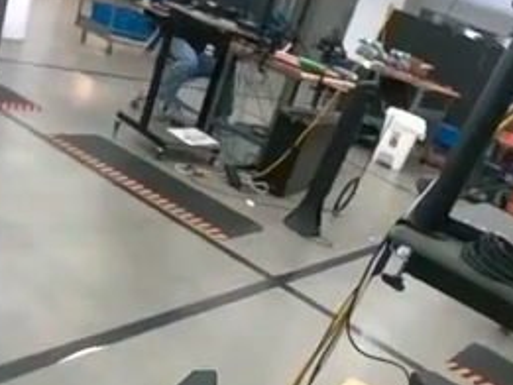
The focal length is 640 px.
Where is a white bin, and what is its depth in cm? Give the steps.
Position in the image: (403, 130)
Endpoints: (391, 168), (409, 113)
Size in pixels = √((409 − 391)² + (168 − 113)²) = 58 px
Actual size ≈ 45.0 cm
Distance from the camera = focal length × actual size / size in pixels = 640 × 45.0 / 58 = 496.6 cm
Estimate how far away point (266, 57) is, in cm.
419.9
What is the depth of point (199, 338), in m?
2.39
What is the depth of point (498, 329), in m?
3.46
